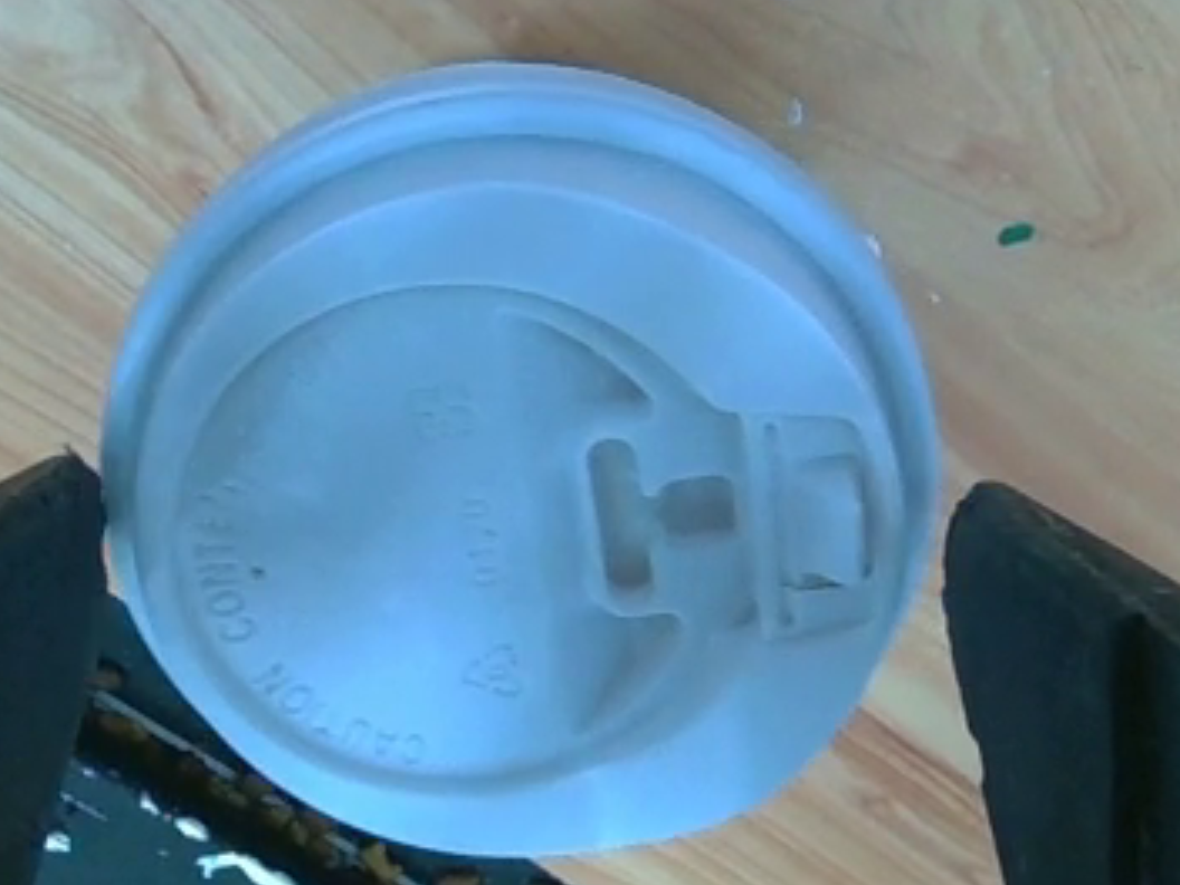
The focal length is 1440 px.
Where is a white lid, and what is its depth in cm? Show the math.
Position in the image: (514, 447)
Endpoints: (102, 460), (936, 460)
Size in the image = 936 - 102 = 834 px
Actual size ≈ 8.6 cm
Depth = focal length · actual size / size in the image = 1440 · 8.6 / 834 = 14.8 cm
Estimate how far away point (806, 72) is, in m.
0.234
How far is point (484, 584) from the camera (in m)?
0.147
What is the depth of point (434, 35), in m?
0.230
